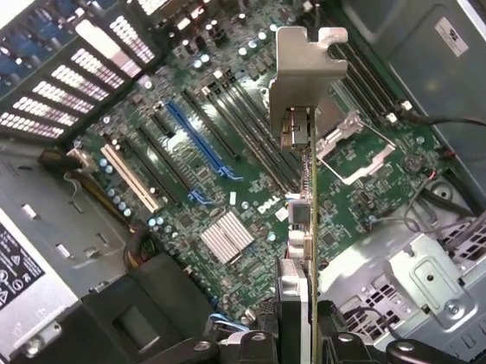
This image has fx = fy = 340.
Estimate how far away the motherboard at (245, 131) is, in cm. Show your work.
Real size ≈ 28.7 cm
Endpoints: (177, 45), (341, 251)
Size in pixels = √((341 − 177)² + (251 − 45)²) = 263 px
Distance = focal length × real size / size in pixels = 340 × 28.7 / 263 = 37.1 cm
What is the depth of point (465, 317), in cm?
30.6
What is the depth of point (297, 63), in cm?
11.1
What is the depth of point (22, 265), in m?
0.229
